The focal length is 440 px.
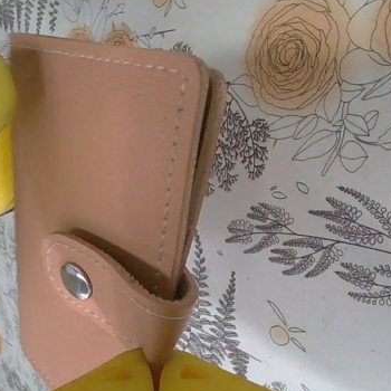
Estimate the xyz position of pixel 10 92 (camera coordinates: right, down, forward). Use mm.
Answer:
(-41, -23, 95)

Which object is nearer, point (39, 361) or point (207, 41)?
point (39, 361)

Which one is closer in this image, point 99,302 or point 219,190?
point 99,302

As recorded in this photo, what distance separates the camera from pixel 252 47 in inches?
6.63

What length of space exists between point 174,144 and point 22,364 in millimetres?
365

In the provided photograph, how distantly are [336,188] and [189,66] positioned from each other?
90 mm

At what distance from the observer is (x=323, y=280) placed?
0.155 meters

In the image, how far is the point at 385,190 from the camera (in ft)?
0.453

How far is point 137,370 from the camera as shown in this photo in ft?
0.259

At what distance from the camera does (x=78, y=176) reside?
0.097m

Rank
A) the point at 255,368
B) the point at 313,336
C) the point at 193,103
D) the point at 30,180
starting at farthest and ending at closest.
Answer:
the point at 255,368, the point at 313,336, the point at 30,180, the point at 193,103

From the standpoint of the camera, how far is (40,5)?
284 millimetres

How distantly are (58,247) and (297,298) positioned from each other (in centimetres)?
9.9

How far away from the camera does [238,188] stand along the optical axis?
0.585 feet

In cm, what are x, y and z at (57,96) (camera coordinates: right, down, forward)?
(-3.1, -2.2, 9.7)

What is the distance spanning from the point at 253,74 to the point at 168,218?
0.103m

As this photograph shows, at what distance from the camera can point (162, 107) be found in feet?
0.258

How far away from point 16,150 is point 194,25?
10.7cm

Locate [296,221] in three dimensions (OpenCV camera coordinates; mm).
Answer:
(36, 10, 161)

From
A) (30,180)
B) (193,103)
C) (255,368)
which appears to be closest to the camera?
(193,103)

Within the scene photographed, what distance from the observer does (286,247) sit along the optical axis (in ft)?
0.540

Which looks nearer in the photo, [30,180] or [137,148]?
[137,148]

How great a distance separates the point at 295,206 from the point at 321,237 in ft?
0.047
